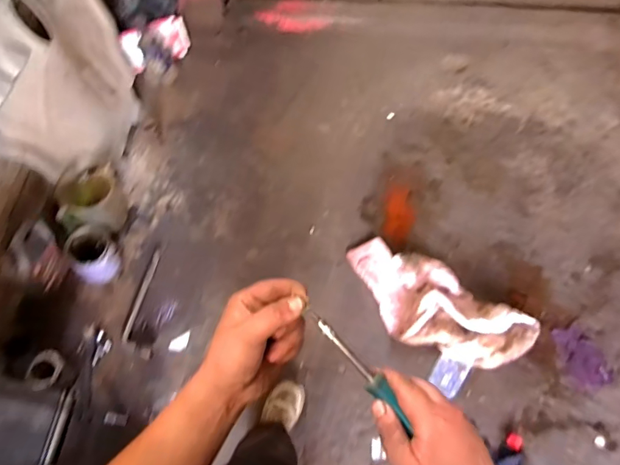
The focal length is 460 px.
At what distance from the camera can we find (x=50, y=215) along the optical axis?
1.77 meters

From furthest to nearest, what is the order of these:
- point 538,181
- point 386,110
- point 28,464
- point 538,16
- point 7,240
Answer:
point 538,16 > point 386,110 > point 538,181 > point 7,240 > point 28,464

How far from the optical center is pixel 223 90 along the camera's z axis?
2175mm

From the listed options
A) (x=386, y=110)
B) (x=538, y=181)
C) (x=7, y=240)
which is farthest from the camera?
(x=386, y=110)

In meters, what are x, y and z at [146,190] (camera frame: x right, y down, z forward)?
(-0.675, -0.175, 1.882)

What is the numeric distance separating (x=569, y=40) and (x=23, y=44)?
7.859 ft

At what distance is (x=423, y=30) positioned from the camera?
89.08 inches

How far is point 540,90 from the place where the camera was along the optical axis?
2.07 m

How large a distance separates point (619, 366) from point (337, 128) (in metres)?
1.40

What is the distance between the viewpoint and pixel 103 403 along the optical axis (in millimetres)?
1495

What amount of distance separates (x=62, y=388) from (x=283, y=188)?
3.453ft

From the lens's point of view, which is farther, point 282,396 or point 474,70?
point 474,70

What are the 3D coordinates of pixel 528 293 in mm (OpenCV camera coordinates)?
(804, 225, 1679)

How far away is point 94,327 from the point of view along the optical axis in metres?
1.61

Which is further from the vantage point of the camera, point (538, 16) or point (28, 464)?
point (538, 16)

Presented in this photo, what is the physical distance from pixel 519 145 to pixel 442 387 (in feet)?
3.63

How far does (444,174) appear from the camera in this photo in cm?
191.6

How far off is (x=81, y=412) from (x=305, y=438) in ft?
2.38

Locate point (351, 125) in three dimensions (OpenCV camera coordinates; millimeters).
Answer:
(186, -485, 2069)

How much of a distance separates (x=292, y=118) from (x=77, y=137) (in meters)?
0.91

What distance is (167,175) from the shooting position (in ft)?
6.33

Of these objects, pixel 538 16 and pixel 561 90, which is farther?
pixel 538 16

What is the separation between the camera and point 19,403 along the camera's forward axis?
4.359 ft
